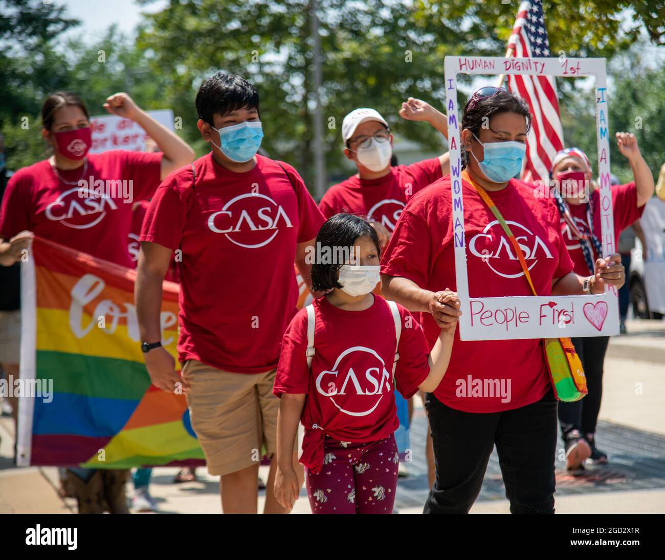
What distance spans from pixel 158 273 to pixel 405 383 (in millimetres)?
1191

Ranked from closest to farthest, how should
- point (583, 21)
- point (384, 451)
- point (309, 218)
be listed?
point (384, 451) < point (309, 218) < point (583, 21)

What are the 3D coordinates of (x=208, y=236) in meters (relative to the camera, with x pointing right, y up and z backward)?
(-0.53, 0.18, -3.72)

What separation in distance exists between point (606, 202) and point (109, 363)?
2994mm

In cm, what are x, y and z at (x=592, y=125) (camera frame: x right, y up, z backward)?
(970, 578, -3275)

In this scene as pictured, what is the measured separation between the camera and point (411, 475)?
6.11 m

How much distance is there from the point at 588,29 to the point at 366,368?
3510 millimetres

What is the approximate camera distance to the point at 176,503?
5.69 metres

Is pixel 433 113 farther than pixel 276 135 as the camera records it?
No

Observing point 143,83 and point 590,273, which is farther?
point 143,83

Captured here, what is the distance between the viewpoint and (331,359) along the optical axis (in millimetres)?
3234

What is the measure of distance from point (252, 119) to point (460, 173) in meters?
1.03

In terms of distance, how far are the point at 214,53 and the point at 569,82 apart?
844 centimetres

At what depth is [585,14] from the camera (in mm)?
5793

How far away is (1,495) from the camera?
589 centimetres

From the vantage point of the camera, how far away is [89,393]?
501 centimetres

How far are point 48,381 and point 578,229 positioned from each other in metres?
3.37

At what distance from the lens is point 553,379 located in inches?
136

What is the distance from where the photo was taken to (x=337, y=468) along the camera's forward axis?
3.25 metres

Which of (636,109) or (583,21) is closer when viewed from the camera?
(583,21)

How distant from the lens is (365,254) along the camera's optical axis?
10.7 ft

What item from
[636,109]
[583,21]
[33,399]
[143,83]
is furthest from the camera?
[143,83]

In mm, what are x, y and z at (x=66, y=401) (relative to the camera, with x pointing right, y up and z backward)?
(-1505, -688, -4965)
